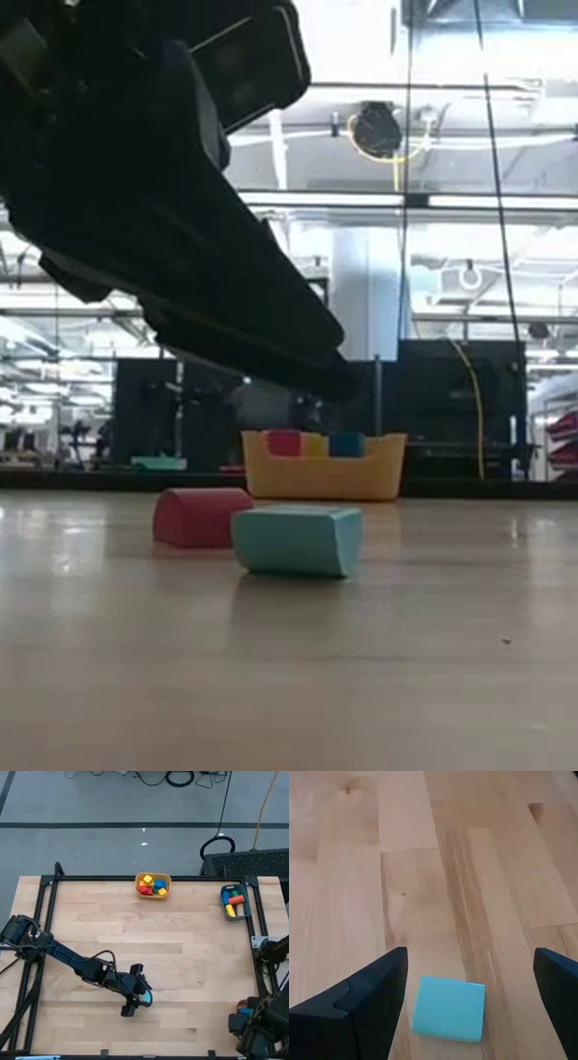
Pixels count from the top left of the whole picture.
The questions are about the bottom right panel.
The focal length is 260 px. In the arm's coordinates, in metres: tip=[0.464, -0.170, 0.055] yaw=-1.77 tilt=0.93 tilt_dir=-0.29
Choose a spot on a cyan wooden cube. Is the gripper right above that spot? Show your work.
Cyan wooden cube: pixel (447, 1007)
Spot straight below the gripper: (457, 990)
Error right in the picture ≈ -0.006 m
Error up in the picture ≈ -0.008 m
Picture right, in the arm's axes = (cos(yaw), sin(yaw)) = (cos(-1.77), sin(-1.77)) = (-0.198, -0.980)
Picture up, in the arm's axes = (-sin(yaw), cos(yaw)) = (0.980, -0.198)
Move = error right · picture right + error up · picture up = -0.006 · (-0.198, -0.980) + (-0.008) · (0.980, -0.198) = (-0.007, 0.007) m
Target = tip + move = (0.464, -0.170) + (-0.007, 0.007) = (0.457, -0.163) m
Length of the move = √((-0.007)² + 0.007²) = 0.010 m
Lined up (within 0.02 m)? 0.010 < 0.02, so yes
